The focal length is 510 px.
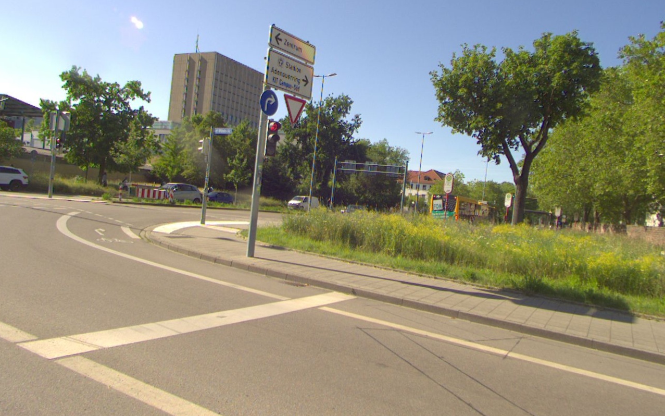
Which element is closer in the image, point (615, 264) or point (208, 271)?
point (208, 271)

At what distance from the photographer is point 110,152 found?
45.0 m

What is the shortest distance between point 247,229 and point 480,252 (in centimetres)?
863

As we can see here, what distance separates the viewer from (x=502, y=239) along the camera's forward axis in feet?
54.2

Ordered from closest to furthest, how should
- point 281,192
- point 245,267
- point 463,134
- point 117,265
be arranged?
point 117,265, point 245,267, point 463,134, point 281,192

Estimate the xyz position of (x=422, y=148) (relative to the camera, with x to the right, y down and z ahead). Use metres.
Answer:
(12.77, -8.18, 74.37)

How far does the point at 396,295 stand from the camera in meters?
9.53

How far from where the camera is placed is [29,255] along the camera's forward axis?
9.18 metres

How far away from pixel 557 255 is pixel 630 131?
86.4 feet

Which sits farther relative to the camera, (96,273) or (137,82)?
(137,82)

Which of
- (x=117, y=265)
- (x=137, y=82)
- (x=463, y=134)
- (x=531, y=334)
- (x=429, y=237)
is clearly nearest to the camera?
(x=531, y=334)

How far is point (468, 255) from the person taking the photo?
44.1 feet

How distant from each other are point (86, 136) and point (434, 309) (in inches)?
1897

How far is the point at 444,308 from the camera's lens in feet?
29.2

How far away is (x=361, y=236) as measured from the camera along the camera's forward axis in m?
15.0

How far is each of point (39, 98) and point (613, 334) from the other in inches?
2119

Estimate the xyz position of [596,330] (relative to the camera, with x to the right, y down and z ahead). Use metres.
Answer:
(4.25, 1.91, 8.51)

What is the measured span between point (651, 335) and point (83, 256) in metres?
10.2

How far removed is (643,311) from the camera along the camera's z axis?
10.2 meters

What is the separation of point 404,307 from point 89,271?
546cm

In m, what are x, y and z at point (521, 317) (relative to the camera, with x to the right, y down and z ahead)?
(3.21, 1.79, 8.95)

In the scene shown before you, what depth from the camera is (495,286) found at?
11401 millimetres

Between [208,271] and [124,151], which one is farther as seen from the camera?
[124,151]
